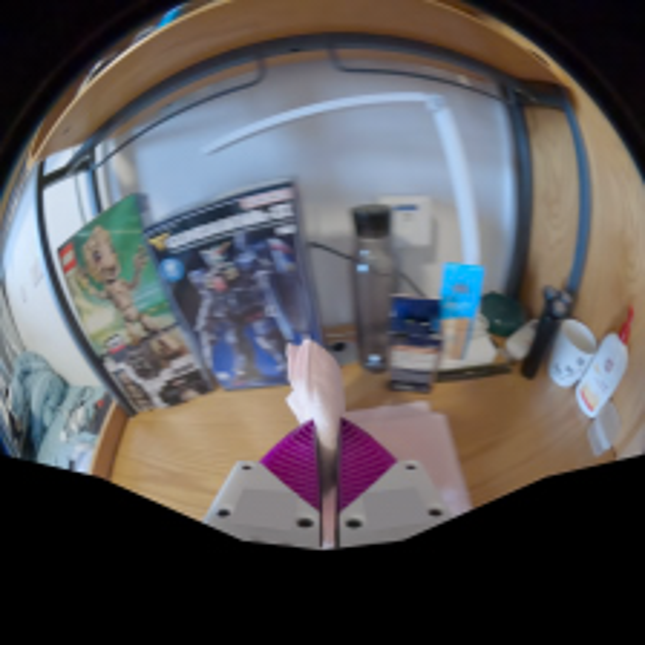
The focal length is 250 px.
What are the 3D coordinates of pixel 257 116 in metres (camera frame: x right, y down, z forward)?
(-0.110, -0.345, 0.304)

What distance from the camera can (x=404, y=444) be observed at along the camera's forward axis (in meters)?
0.285

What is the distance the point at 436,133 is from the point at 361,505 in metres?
0.518

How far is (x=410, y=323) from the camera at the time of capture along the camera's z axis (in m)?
0.318

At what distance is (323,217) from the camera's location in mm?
421

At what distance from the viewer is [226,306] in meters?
0.308

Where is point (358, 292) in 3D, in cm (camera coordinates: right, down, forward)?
(4.8, -4.0, 34.1)

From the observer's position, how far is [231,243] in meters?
0.256

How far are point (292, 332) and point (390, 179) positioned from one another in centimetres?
31.3

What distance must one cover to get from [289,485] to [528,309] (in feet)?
2.077

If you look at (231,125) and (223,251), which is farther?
(231,125)

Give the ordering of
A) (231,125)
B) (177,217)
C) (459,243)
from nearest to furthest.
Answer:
(177,217)
(231,125)
(459,243)

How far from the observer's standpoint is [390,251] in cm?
30.5

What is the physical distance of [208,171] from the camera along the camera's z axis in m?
0.352

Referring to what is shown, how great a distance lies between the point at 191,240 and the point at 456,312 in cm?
35.3

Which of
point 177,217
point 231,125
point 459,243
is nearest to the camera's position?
point 177,217

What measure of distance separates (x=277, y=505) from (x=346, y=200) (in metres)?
0.439

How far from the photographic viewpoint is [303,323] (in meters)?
0.334

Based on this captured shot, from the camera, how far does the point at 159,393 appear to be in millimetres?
381

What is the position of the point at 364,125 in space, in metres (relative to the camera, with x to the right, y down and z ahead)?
(0.070, -0.333, 0.325)

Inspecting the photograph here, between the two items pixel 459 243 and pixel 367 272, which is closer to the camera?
pixel 367 272

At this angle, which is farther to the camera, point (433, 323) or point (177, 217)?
point (433, 323)

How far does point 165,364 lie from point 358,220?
37.4 centimetres
